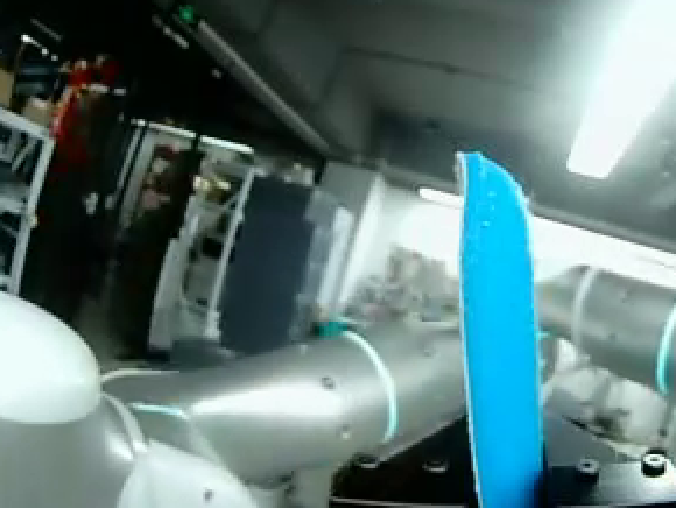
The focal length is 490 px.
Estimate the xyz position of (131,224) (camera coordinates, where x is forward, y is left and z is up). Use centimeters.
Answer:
(441.3, 200.9, 25.5)

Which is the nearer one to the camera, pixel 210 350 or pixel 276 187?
pixel 210 350

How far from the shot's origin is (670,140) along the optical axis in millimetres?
3789

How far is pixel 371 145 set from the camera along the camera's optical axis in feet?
22.192

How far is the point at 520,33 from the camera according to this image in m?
3.411

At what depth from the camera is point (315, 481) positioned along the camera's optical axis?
4.474ft

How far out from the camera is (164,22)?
3.456 m

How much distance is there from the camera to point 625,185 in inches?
204.24

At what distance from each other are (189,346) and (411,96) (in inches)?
181.94

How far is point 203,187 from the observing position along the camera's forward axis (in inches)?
188.13

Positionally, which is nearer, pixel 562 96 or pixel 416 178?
pixel 562 96

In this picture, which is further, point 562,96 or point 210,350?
point 562,96

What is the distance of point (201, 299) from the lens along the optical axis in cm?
441.7

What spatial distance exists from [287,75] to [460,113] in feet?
7.235

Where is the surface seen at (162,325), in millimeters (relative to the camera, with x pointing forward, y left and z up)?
(4305, 1658, -621)

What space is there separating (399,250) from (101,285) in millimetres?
3910

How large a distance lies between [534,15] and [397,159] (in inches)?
158.50

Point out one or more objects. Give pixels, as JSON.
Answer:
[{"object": "insole", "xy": [504, 485]}]
